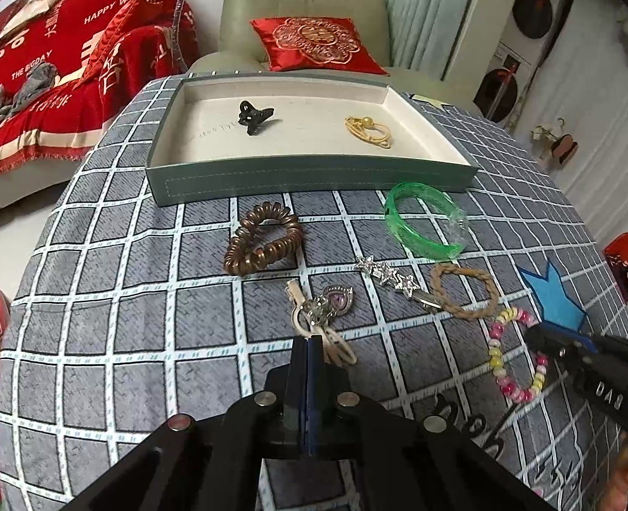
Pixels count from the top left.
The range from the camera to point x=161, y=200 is 0.173 meters.
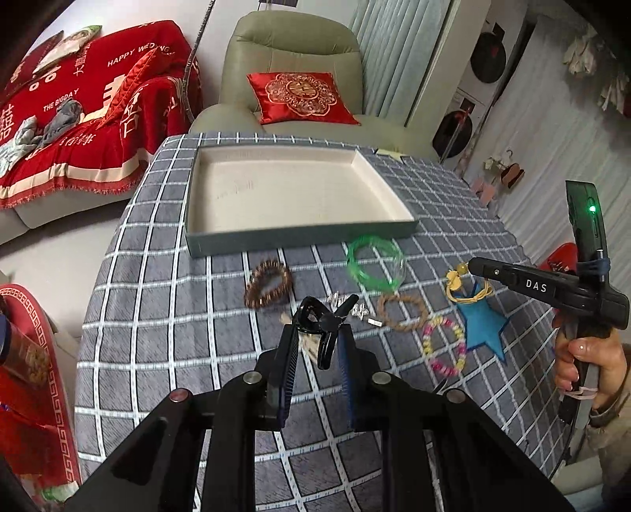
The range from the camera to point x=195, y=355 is 0.175 meters.
